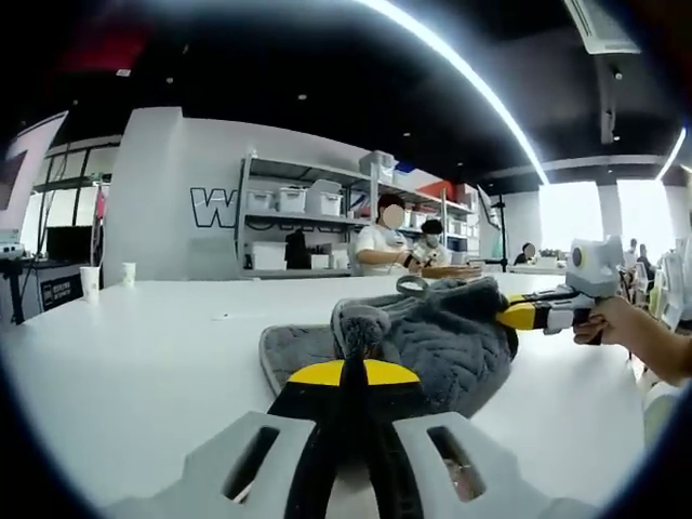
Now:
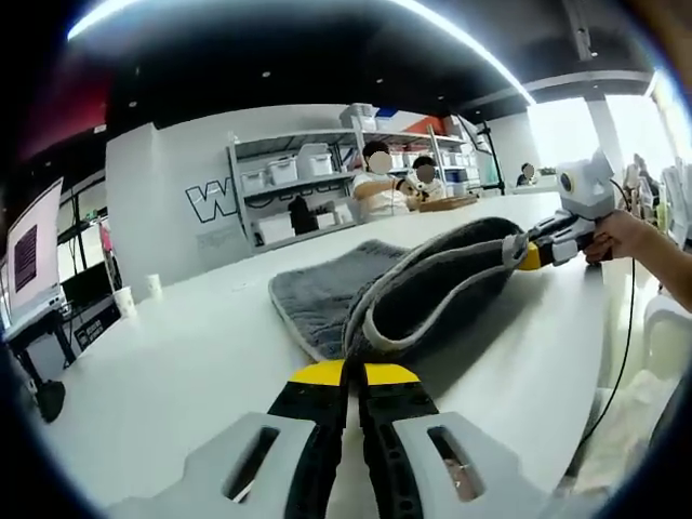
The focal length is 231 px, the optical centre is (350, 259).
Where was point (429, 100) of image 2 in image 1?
[448, 164]
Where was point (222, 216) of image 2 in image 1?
[218, 227]
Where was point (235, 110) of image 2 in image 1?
[261, 125]
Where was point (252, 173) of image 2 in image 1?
[260, 193]
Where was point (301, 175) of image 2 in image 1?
[307, 209]
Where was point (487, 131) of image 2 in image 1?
[501, 205]
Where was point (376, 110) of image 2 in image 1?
[396, 163]
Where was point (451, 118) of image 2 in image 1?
[464, 186]
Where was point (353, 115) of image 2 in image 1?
[373, 162]
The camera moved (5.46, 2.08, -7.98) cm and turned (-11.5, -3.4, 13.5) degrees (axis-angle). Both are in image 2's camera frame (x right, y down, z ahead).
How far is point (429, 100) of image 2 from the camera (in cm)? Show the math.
Match in image 1: (448, 164)
Lens distortion: too large to triangulate
Estimated depth ≈ 337.8 cm
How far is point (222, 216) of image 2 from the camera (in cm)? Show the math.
Match in image 1: (218, 227)
Lens distortion: too large to triangulate
Estimated depth ≈ 236.8 cm
